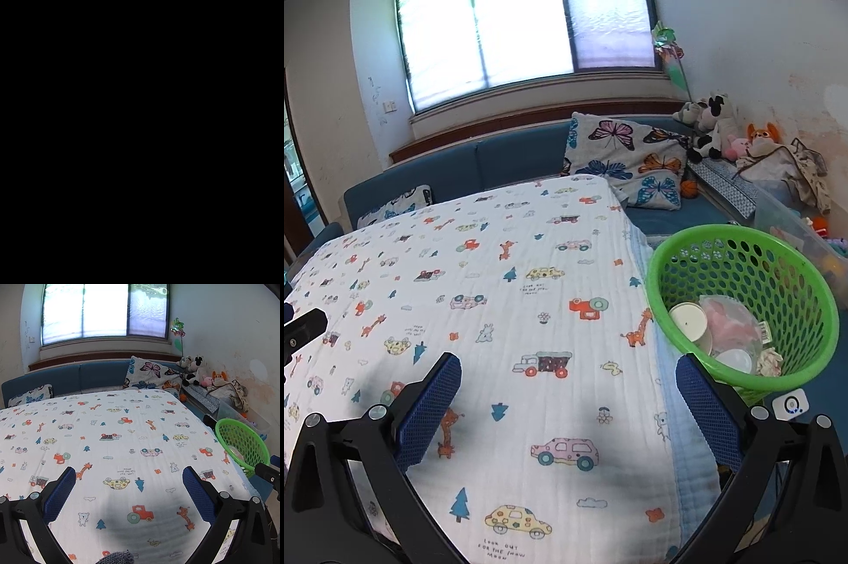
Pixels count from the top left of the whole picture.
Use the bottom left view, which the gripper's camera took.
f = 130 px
From the lens, the blue sofa at [77, 374] is about 114.8 cm away.
From the lens, the point at [108, 342] is about 163.8 cm away.
From the lens, the point at [37, 353] is about 128.7 cm away.
From the lens, the point at [110, 497] is about 21.0 cm away.
From the lens, the point at [73, 407] is about 46.7 cm away.
From the lens, the point at [33, 403] is about 48.7 cm away.
The estimated depth of the point at [151, 407] from the camera is 50.6 cm.
From where the picture was taken, the point at [170, 366] is about 138.2 cm away.
